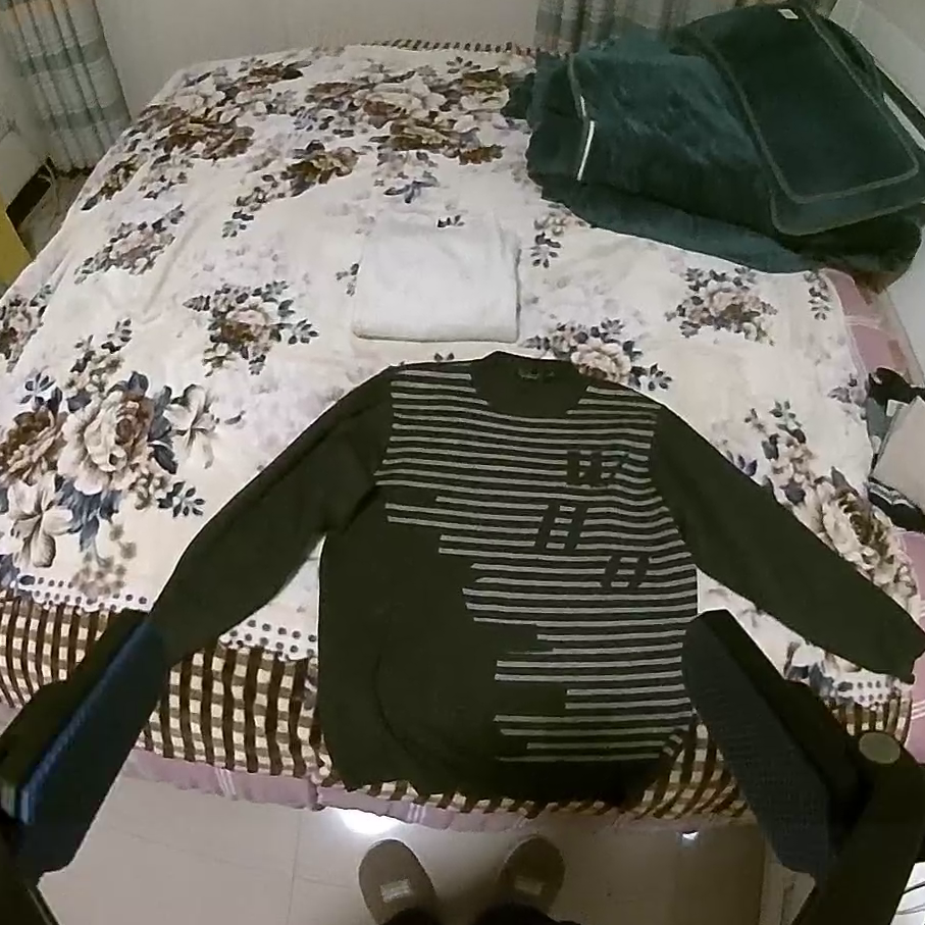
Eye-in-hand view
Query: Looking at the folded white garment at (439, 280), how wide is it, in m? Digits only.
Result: 0.257
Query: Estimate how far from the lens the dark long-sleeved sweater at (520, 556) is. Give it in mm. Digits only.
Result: 771
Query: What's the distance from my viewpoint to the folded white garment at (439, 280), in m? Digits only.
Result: 0.978
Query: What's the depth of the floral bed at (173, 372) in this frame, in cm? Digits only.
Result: 92.1
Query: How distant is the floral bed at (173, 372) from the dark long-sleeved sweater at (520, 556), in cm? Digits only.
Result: 58.6
